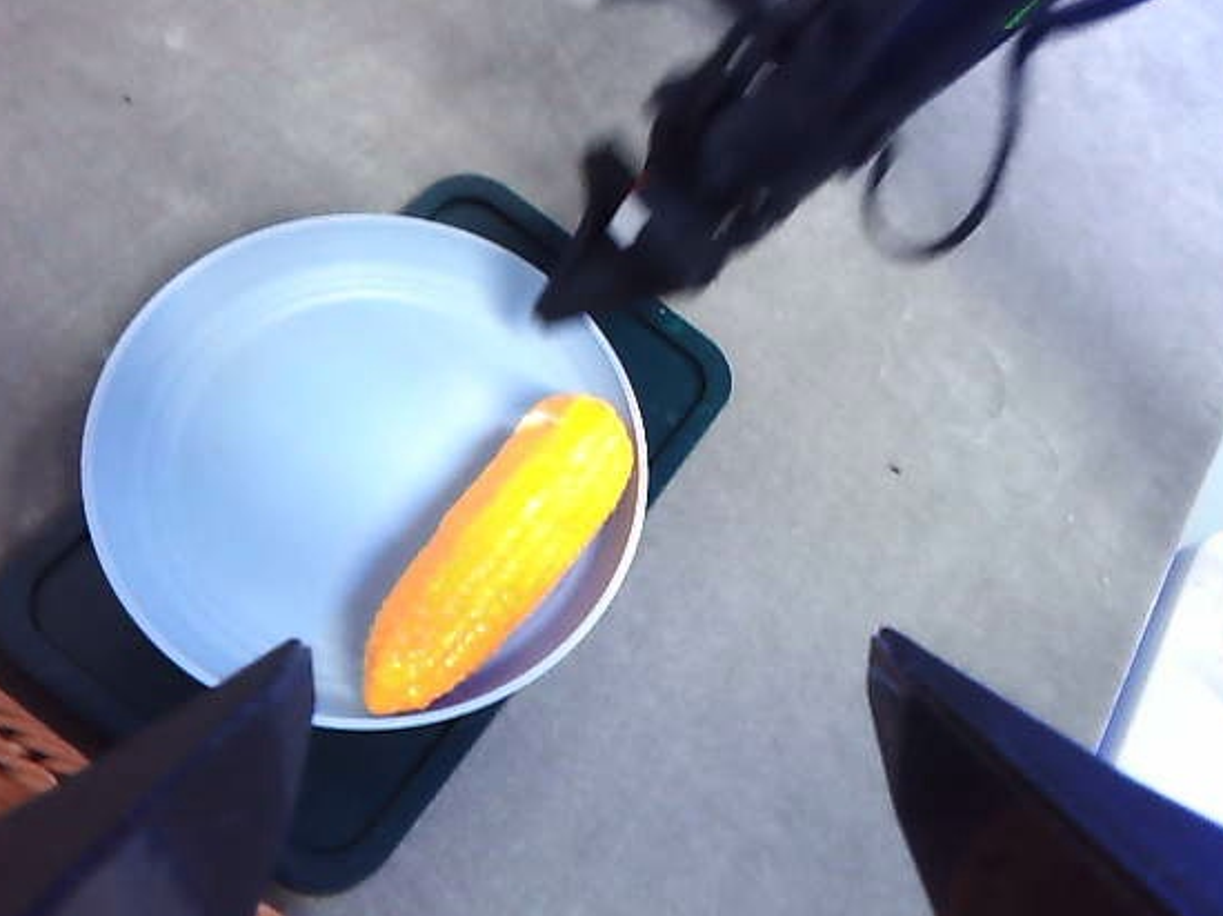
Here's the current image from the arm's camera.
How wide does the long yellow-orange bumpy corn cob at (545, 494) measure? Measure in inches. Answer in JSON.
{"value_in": 1.8}

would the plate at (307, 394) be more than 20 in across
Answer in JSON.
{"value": false}

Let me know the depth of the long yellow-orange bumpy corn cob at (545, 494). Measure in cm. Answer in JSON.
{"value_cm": 35.9}

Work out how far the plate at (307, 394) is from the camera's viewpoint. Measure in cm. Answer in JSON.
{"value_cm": 40.7}

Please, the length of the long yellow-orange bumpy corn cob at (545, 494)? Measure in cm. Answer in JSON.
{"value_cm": 13.7}

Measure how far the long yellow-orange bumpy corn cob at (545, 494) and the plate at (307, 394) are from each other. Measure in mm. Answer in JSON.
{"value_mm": 115}

